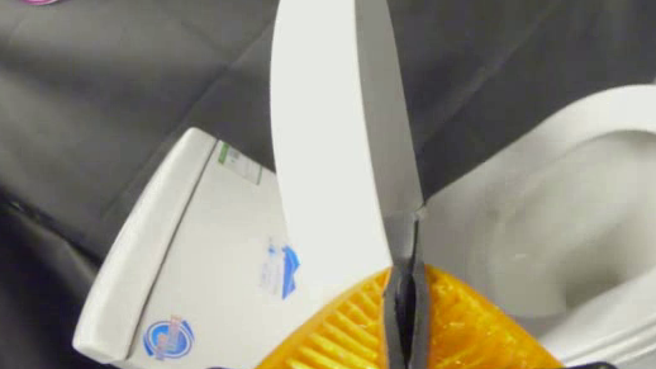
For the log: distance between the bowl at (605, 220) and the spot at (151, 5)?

729 millimetres

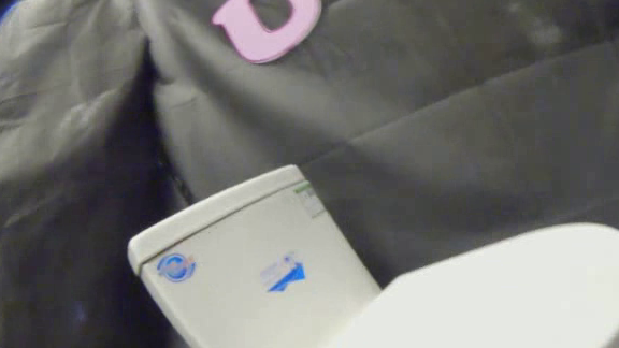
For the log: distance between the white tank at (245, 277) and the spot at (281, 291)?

61 millimetres

